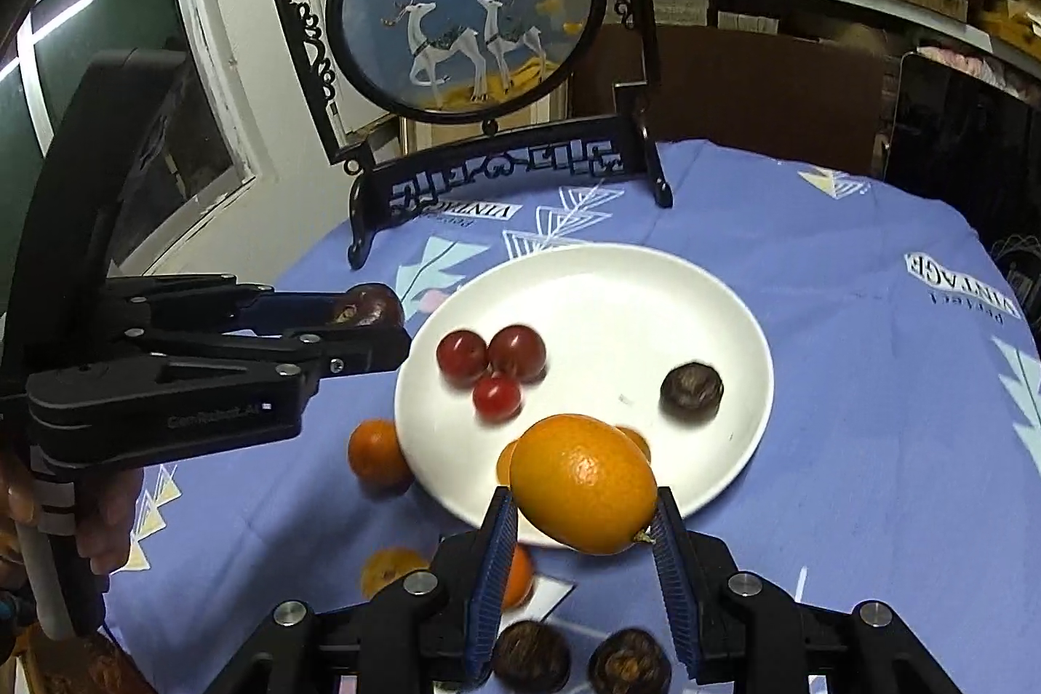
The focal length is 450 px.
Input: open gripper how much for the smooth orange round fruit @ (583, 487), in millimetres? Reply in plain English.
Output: To fit around the smooth orange round fruit @ (583, 487), the fingers should spread 38mm.
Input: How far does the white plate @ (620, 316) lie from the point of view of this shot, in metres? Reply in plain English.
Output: The z-distance from the camera to the white plate @ (620, 316) is 0.354m.
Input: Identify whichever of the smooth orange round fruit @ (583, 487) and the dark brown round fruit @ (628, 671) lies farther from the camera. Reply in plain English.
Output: Given the smooth orange round fruit @ (583, 487) and the dark brown round fruit @ (628, 671), the farther one from the lens is the dark brown round fruit.
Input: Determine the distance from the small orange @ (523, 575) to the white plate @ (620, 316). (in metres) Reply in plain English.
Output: The direct distance between the small orange @ (523, 575) and the white plate @ (620, 316) works out to 0.215m.
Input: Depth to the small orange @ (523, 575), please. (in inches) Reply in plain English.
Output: Relative to the camera, the small orange @ (523, 575) sits at a depth of 8.5in.
